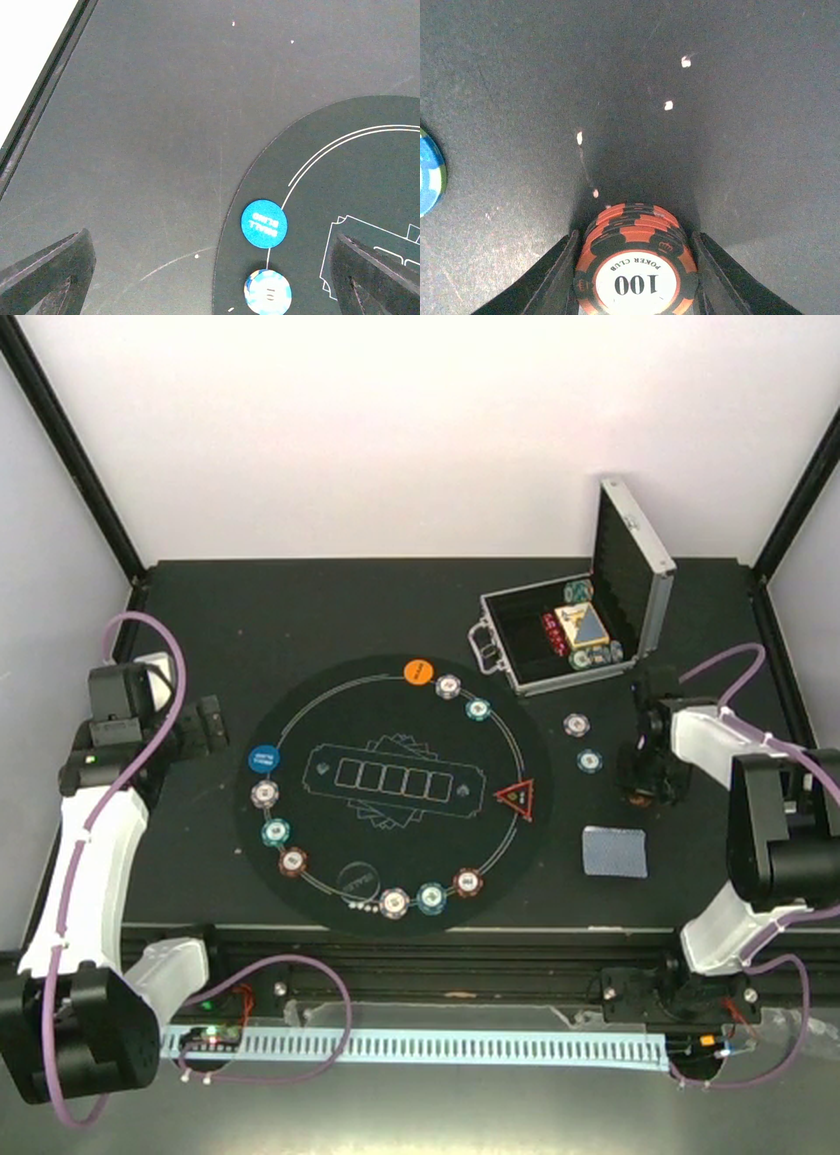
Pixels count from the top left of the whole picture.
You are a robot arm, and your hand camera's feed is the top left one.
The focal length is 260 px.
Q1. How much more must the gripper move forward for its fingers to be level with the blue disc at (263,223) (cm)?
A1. That'd be 13.6 cm.

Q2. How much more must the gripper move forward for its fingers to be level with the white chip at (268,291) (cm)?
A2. That'd be 8.6 cm.

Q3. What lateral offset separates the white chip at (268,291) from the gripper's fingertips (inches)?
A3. Something like 2.0 in to the right.

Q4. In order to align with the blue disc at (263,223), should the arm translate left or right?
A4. Right, judging by the image.

